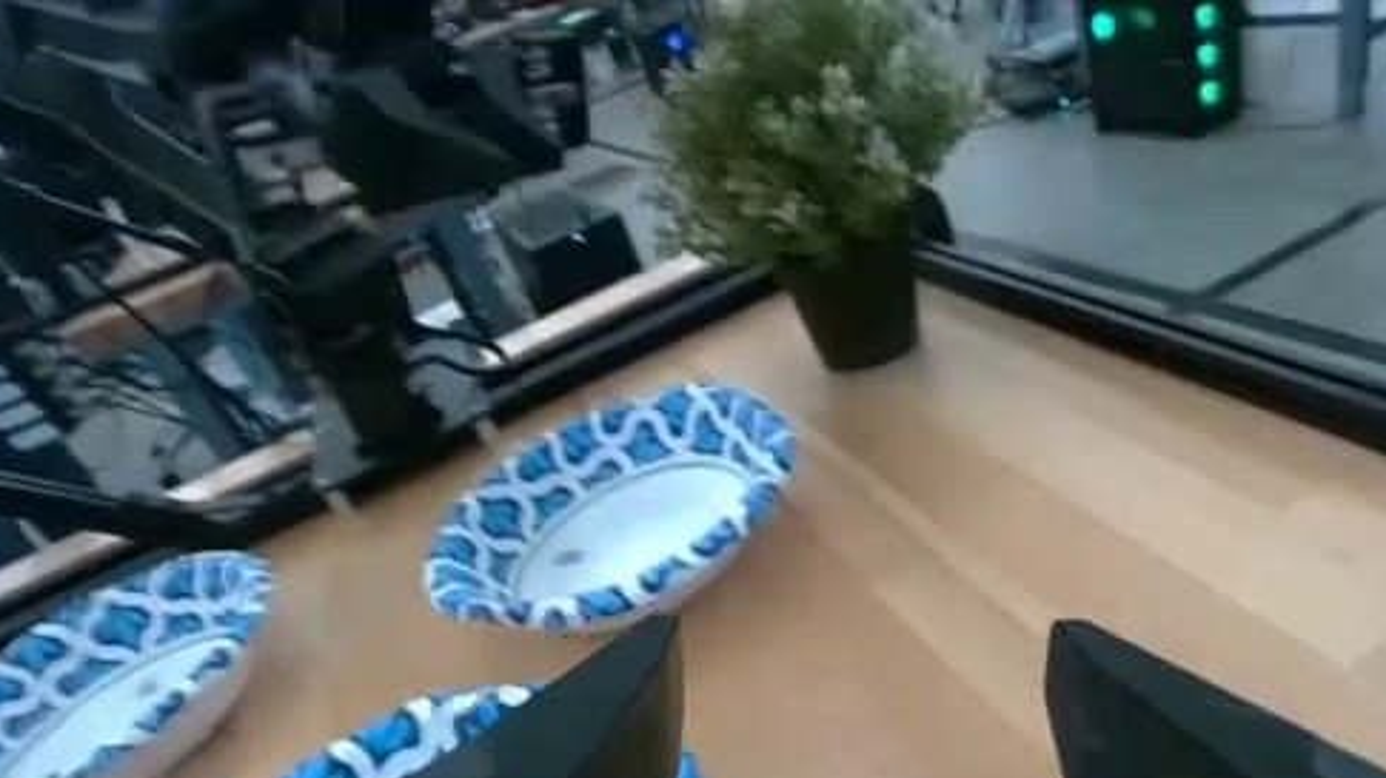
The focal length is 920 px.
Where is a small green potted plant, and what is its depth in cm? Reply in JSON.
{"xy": [825, 109], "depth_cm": 43.9}
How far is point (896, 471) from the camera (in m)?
0.462
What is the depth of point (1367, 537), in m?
0.331
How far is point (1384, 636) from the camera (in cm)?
29.4
